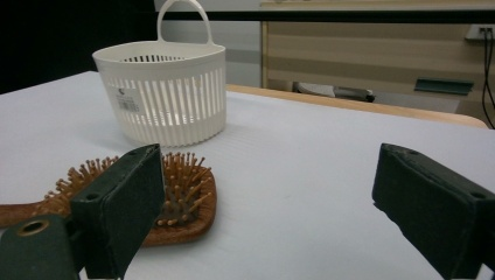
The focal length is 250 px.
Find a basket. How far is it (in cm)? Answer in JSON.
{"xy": [162, 75], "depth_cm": 24.9}
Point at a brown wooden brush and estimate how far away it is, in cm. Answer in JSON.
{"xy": [186, 218], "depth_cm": 17.6}
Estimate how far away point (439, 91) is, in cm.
118.8
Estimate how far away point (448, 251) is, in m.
0.07
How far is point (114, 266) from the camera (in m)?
0.06
